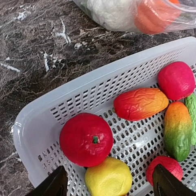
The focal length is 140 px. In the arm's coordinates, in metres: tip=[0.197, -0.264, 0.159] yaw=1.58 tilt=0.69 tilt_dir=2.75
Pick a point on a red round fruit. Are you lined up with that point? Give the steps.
Red round fruit: at (86, 139)
Going straight down, the gripper lands at: (91, 155)
Offset right in the picture: about -0.007 m
Offset up in the picture: about 0.020 m
Picture right, in the arm's axes = (cos(yaw), sin(yaw)) = (cos(1.58), sin(1.58)) = (-0.009, 1.000)
Picture up, in the arm's axes = (-sin(yaw), cos(yaw)) = (-1.000, -0.009)
Move = offset right * picture right + offset up * picture up = -0.007 * (-0.009, 1.000) + 0.020 * (-1.000, -0.009) = (-0.020, -0.007) m
Goal = tip + move = (0.197, -0.264) + (-0.020, -0.007) = (0.177, -0.271) m
Length of the move = sqrt((-0.020)^2 + (-0.007)^2) = 0.021 m
Lined up (within 0.02 m)? 0.021 >= 0.02, so no
